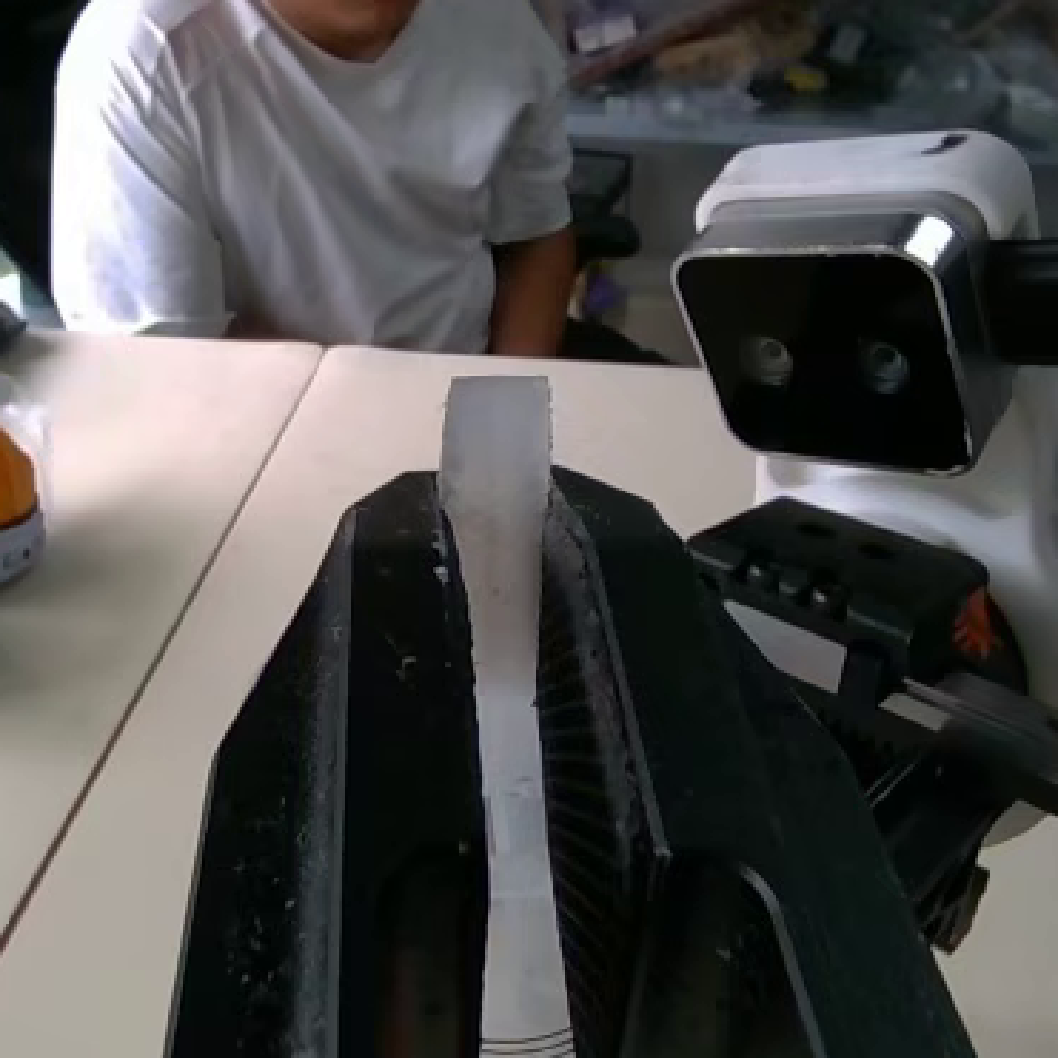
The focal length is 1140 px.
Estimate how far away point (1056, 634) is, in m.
0.170
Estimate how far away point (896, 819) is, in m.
0.150
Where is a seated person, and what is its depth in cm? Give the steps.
Location: (320, 112)
Edges: (67, 47), (557, 47)
Apparent size = 557 - 67 = 490 px
Physical size: about 41.1 cm
Distance = focal length * physical size / apparent size = 1140 * 41.1 / 490 = 95.6 cm
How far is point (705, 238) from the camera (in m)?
0.170
